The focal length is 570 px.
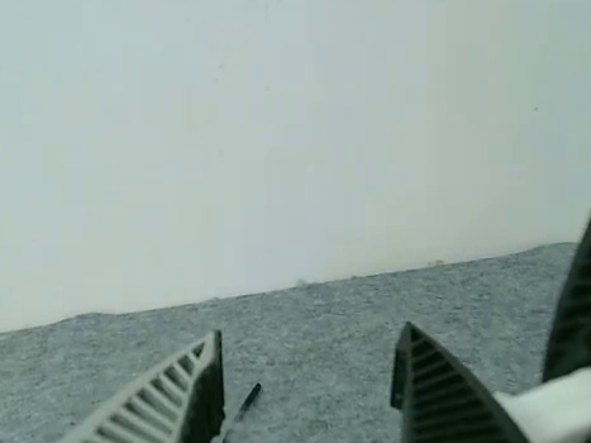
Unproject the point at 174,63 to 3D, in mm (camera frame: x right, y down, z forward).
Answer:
(-87, -113, 415)

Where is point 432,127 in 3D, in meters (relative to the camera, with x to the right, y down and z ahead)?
(0.110, -0.076, 0.466)

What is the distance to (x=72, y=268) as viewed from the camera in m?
0.457

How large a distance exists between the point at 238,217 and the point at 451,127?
187mm

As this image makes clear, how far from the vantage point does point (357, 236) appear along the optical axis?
0.488 metres

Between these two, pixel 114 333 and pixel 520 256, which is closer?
pixel 114 333

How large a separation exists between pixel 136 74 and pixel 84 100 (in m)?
0.042

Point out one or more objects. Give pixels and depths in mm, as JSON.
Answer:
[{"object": "pale wall", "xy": [260, 108], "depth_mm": 437}]

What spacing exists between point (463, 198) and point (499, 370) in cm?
17.7

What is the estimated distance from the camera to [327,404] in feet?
1.122

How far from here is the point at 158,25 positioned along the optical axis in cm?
40.4

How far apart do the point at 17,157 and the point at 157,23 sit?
143 millimetres

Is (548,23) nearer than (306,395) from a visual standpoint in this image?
No

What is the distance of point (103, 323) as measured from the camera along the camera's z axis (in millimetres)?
461

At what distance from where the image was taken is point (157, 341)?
429 mm

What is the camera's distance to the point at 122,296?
471mm

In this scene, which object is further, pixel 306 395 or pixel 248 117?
pixel 248 117

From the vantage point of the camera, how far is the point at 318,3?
41.7 cm
